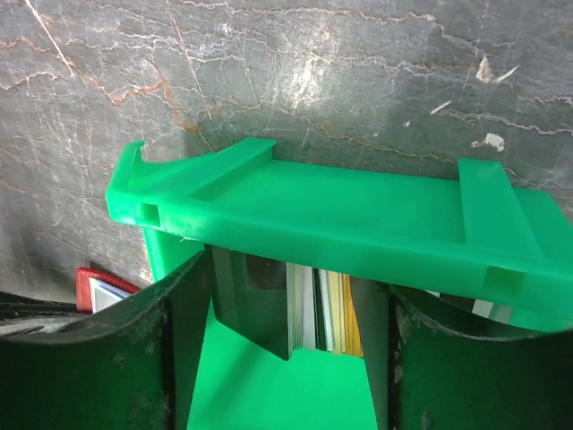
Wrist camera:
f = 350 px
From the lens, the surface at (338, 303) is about 164 millimetres away.
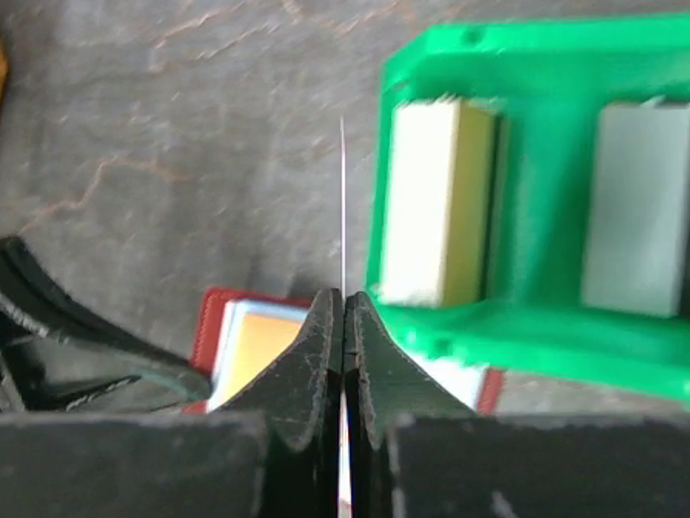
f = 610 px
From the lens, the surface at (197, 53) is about 367 millimetres away.
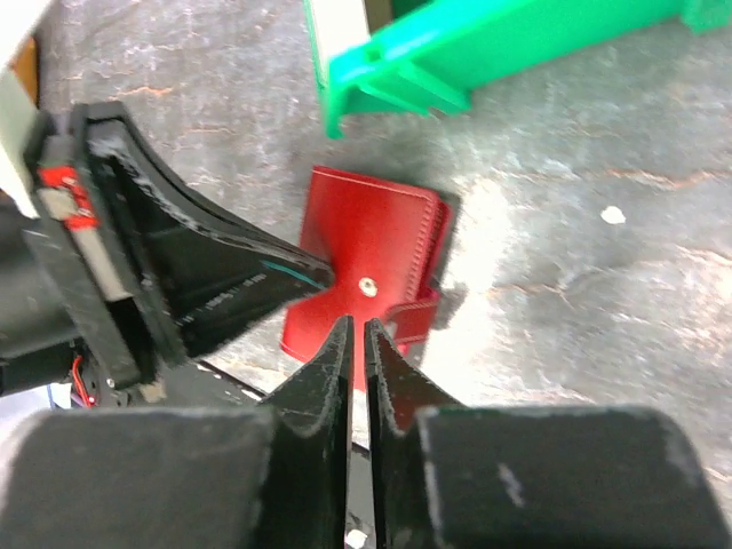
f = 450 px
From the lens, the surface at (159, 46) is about 311 millimetres away.
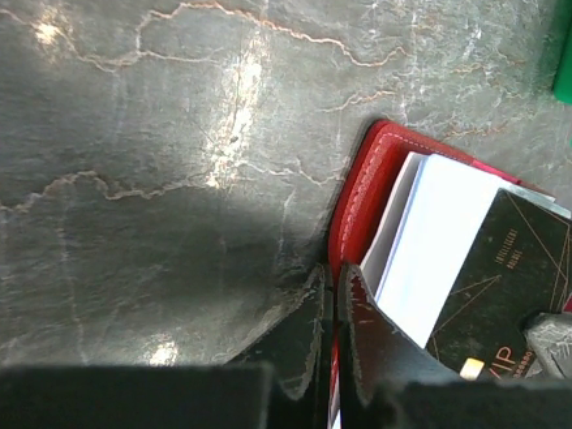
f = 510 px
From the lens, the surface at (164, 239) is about 112 millimetres away.
